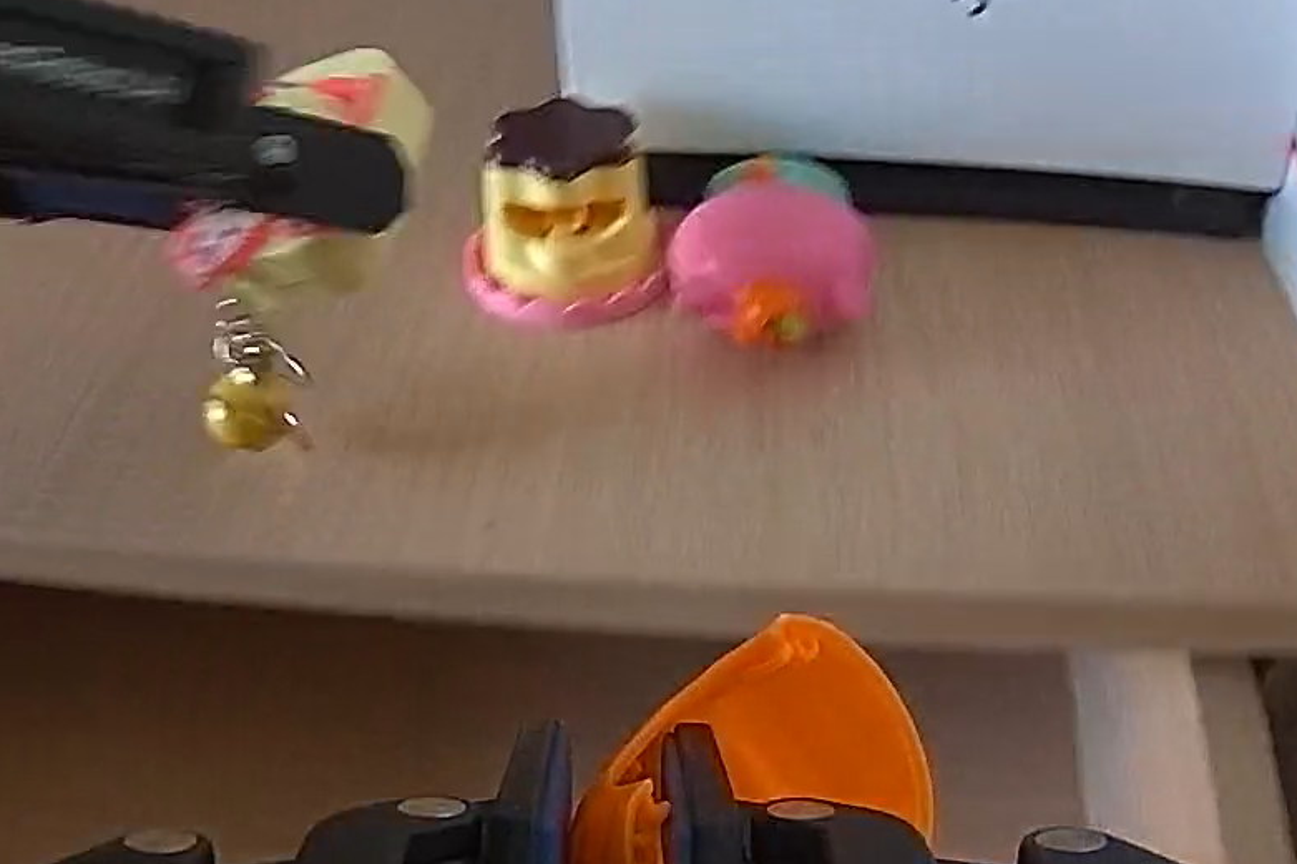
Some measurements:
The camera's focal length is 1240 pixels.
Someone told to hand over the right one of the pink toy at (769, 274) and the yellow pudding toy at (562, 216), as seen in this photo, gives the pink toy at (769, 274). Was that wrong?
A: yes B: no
B: no
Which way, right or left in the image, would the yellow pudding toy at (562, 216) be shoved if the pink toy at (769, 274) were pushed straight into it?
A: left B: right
A: left
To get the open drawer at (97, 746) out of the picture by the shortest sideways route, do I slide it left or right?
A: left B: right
A: left
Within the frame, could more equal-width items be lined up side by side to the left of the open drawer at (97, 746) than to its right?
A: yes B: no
B: no
